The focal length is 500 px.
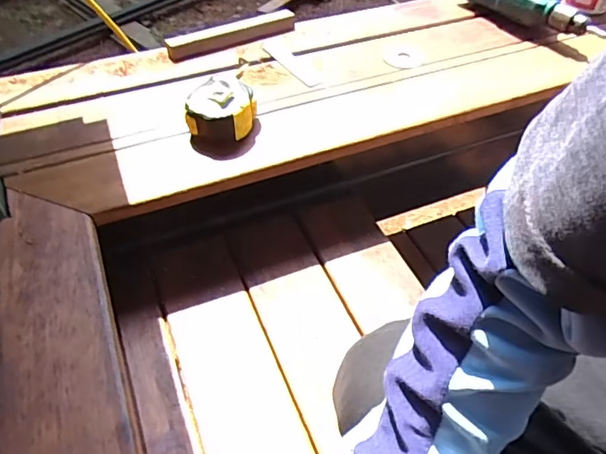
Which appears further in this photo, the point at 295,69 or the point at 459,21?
the point at 459,21

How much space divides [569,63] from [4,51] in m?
2.33

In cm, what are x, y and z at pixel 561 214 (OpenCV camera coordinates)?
(9.5, -0.5, 18.4)

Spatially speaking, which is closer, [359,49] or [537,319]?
[537,319]

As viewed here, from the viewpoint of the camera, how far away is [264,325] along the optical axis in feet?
1.74

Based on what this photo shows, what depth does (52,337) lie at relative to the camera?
387 millimetres

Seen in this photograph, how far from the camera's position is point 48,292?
1.357 feet

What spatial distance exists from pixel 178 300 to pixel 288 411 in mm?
172

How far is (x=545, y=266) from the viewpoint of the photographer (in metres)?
0.19

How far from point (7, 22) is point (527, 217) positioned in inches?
98.70

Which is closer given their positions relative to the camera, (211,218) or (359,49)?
(211,218)

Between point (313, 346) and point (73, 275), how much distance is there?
0.777ft

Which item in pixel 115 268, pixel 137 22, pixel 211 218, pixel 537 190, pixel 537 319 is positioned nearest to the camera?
pixel 537 190

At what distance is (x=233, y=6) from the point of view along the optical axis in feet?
7.38

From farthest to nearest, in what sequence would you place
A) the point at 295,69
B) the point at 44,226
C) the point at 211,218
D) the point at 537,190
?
the point at 295,69, the point at 211,218, the point at 44,226, the point at 537,190

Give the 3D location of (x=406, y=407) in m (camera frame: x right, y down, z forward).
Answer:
(0.055, 0.096, 0.267)

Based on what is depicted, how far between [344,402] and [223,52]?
0.50 meters

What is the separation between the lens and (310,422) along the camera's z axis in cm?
46.4

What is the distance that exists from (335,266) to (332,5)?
1.99 meters

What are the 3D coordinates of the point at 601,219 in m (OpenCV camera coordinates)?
(0.103, -0.003, 0.172)

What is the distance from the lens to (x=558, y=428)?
33.5 cm

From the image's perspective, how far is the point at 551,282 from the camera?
0.636 feet

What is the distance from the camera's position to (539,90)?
62.7 cm
